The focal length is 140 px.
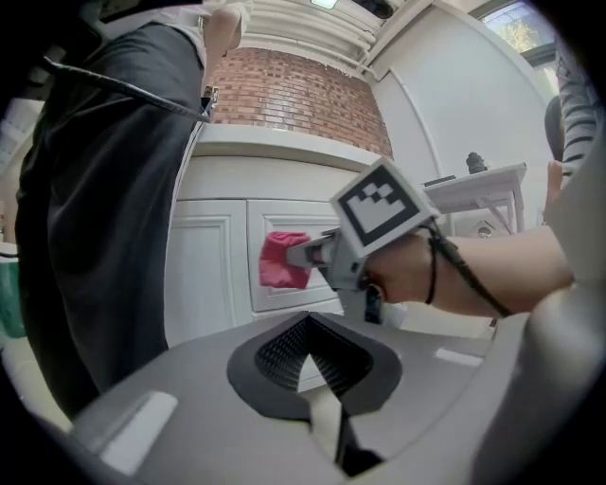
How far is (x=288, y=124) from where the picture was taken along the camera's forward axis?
2.522 feet

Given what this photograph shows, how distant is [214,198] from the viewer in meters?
0.24

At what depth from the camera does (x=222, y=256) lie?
0.24 metres

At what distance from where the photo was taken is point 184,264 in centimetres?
21.9

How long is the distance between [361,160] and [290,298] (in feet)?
1.19

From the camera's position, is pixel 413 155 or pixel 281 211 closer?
pixel 281 211

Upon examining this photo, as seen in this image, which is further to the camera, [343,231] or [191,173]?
[191,173]

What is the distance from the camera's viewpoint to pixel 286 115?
0.77 m

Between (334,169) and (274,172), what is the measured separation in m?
0.15

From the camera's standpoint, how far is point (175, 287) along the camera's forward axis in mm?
211

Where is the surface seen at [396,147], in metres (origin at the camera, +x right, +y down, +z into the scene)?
(0.854, -0.877, 1.059)

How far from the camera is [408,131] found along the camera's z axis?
91.0 cm

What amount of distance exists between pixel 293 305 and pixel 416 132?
5.084 ft

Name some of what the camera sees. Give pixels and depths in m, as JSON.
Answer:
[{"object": "cloth", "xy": [281, 260], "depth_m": 0.219}]

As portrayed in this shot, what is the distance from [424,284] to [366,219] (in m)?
0.08

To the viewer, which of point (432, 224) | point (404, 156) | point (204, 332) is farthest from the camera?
point (404, 156)

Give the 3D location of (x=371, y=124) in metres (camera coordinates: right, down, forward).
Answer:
(0.617, -1.076, 1.031)

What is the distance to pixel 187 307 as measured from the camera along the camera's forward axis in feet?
0.71
